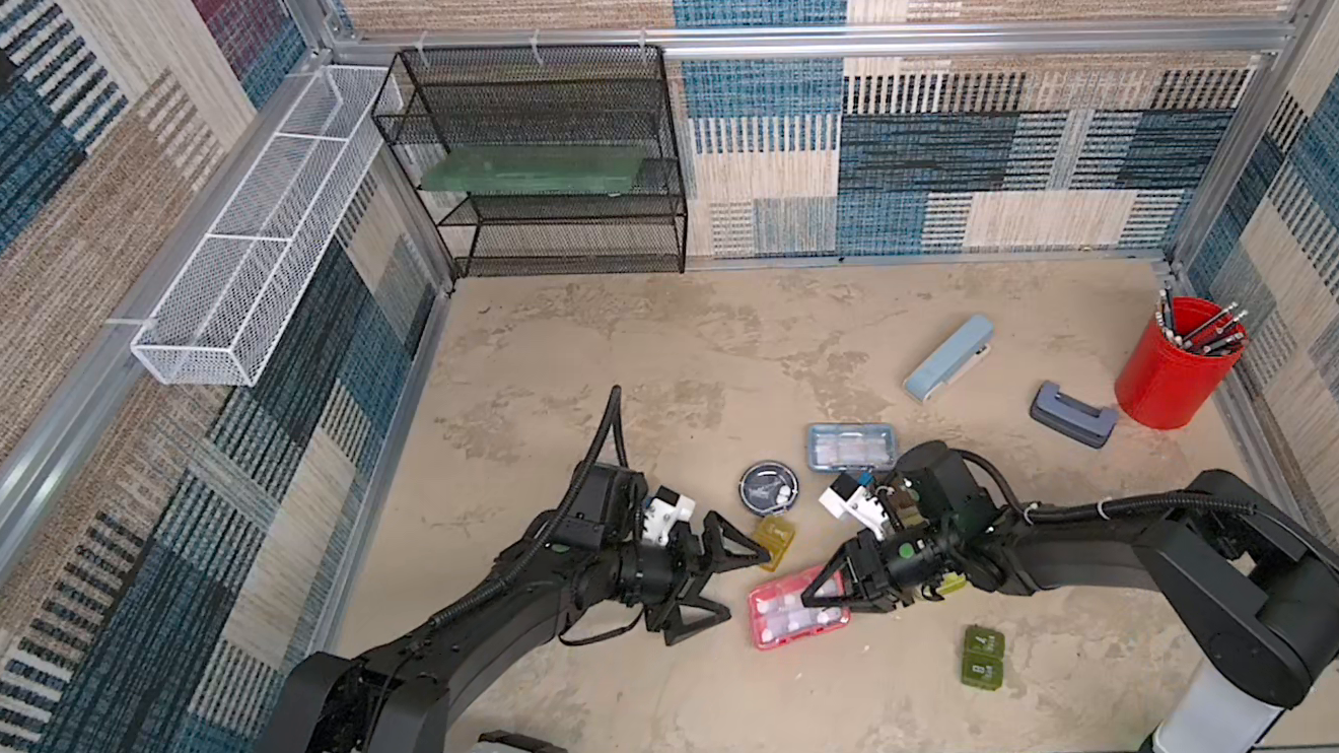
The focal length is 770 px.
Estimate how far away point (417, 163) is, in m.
1.105
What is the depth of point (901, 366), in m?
1.106
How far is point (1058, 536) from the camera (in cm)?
62.5
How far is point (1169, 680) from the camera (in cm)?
83.6
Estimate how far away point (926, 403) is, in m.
1.044
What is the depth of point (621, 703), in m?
0.826
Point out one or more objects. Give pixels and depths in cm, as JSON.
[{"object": "round dark blue pillbox", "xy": [768, 488], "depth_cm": 97.2}, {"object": "small green two-compartment pillbox", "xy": [981, 666], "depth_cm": 82.1}, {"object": "red pen cup", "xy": [1187, 355], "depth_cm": 91.7}, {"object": "black wire mesh shelf", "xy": [549, 160], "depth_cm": 110.0}]
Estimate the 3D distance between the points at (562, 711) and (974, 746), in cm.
43.4
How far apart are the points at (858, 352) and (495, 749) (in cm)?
67.2
